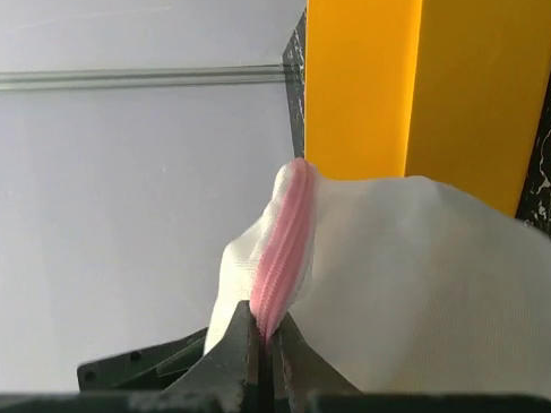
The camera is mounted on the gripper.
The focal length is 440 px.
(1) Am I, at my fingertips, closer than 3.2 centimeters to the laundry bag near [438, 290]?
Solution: No
